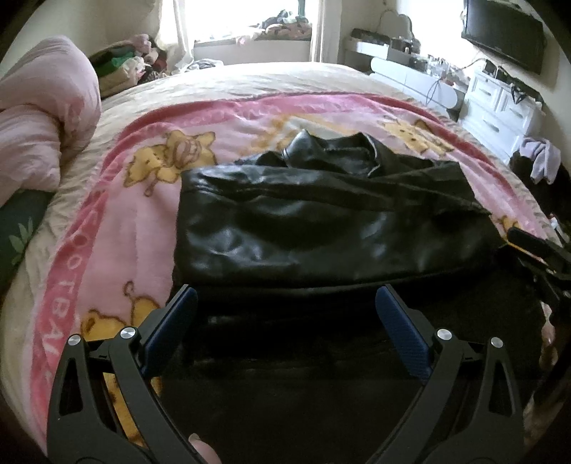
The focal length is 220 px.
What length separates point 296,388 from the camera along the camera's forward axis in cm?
12.9

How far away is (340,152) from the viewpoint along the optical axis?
1.172 ft

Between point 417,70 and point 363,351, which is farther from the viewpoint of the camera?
point 417,70

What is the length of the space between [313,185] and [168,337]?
20.0 cm

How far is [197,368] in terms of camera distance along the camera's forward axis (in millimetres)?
134

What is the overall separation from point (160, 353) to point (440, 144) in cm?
63.0

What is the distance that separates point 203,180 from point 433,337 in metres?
0.247

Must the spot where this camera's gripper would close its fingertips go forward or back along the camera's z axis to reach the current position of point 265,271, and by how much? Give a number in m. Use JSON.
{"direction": "forward", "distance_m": 0.039}

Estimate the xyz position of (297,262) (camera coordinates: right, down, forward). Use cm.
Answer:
(1.0, 2.8, 17.8)

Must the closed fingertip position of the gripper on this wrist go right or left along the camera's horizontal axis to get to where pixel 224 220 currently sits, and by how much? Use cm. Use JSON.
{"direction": "left", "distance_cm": 5.7}

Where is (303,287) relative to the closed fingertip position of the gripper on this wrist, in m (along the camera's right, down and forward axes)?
(0.014, 0.011, 0.034)

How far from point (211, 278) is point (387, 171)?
0.279m

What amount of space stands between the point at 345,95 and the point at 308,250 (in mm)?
648

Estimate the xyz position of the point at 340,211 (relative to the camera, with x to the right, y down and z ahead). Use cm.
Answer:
(5.9, -1.7, 22.5)

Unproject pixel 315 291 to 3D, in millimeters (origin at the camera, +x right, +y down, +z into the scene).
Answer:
(23, 49, 162)

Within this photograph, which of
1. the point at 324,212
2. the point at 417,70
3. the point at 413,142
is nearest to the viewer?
the point at 324,212

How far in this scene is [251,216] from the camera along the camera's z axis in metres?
0.208

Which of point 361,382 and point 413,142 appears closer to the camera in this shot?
point 361,382

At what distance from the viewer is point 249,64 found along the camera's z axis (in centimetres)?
117.9

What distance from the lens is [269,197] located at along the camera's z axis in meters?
0.222

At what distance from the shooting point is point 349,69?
1205 mm

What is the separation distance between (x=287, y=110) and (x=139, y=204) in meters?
0.414

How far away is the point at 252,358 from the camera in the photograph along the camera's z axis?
0.146 meters

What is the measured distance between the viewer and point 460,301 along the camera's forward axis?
0.566 ft

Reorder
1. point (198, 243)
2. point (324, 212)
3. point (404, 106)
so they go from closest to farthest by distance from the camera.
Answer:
point (198, 243)
point (324, 212)
point (404, 106)

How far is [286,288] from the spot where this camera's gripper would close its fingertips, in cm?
3.5
